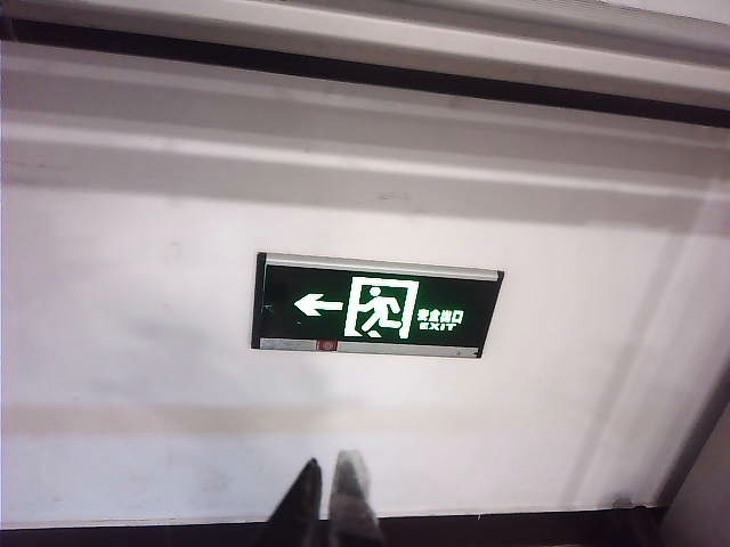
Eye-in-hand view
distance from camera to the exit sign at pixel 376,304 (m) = 0.81
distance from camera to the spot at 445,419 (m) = 0.97
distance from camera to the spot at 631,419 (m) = 1.05
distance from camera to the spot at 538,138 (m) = 0.73
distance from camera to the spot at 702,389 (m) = 1.04
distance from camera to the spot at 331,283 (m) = 0.78
